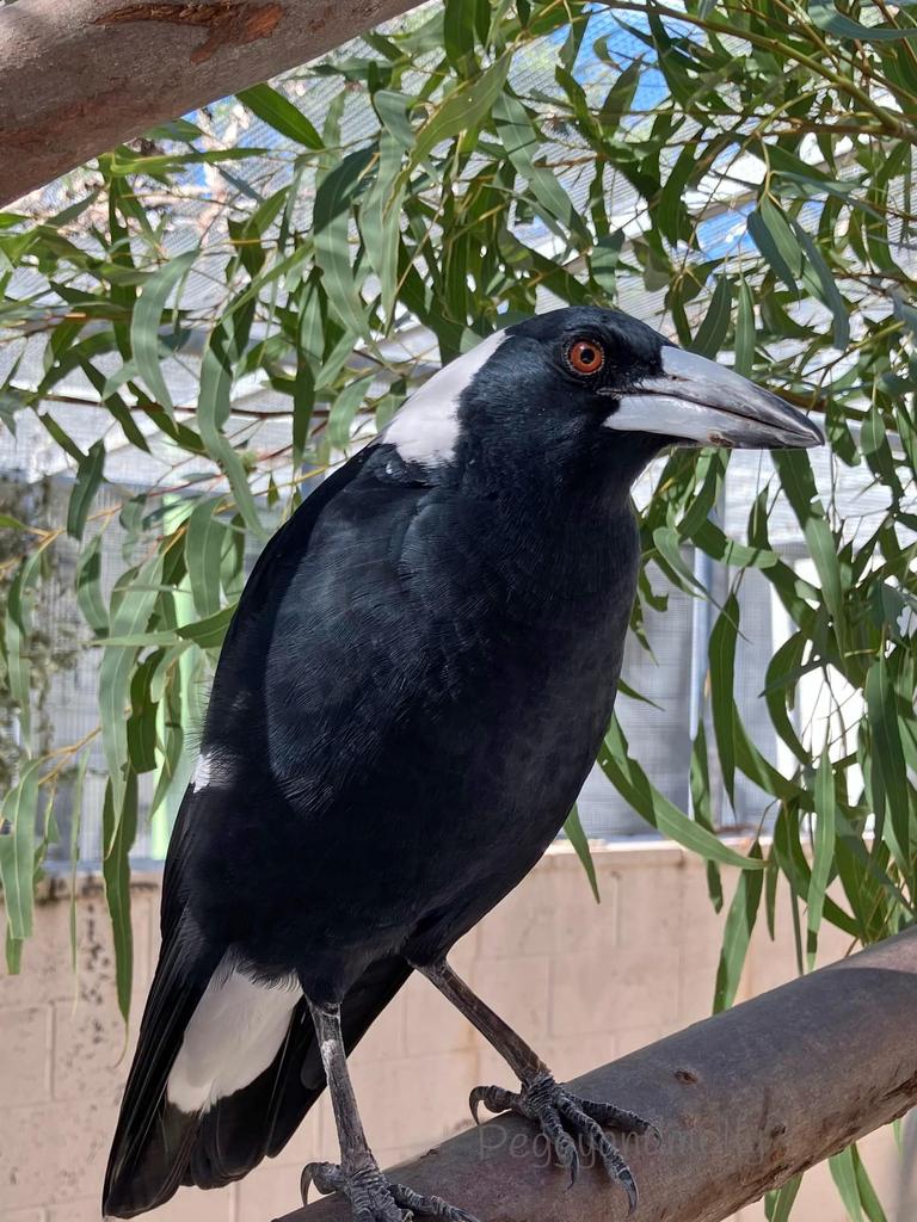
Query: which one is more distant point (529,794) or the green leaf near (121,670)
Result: That's the green leaf near (121,670).
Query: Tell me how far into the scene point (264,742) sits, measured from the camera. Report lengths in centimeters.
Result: Point (264,742) sits about 57.0 centimeters away.
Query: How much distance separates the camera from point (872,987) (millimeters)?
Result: I'd say 624 millimeters.
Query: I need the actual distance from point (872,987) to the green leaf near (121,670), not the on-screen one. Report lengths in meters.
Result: Straight line: 0.247 meters.
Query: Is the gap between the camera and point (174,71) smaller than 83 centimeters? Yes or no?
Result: Yes.
